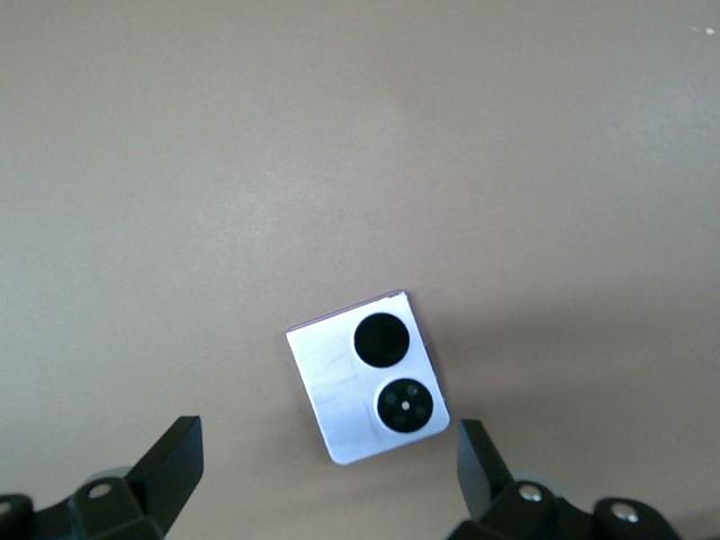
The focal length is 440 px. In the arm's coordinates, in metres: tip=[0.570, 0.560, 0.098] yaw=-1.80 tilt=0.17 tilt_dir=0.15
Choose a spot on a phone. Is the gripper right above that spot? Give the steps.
Phone: pixel (369, 378)
Going straight down, the gripper lands at: (352, 382)
Offset right in the image ≈ 0.010 m
Offset up in the image ≈ 0.002 m
Image right, in the arm's axes = (cos(yaw), sin(yaw)) = (cos(-1.80), sin(-1.80)) = (-0.227, -0.974)
Image up, in the arm's axes = (-sin(yaw), cos(yaw)) = (0.974, -0.227)
Move = offset right × image right + offset up × image up = 0.010 × (-0.227, -0.974) + 0.002 × (0.974, -0.227) = (0.000, -0.010) m
Target = tip + move = (0.570, 0.560) + (0.000, -0.010) = (0.570, 0.550) m
Length of the move = √(0.000² + (-0.010)²) = 0.010 m
Lined up (within 0.02 m)? 0.010 < 0.02, so yes
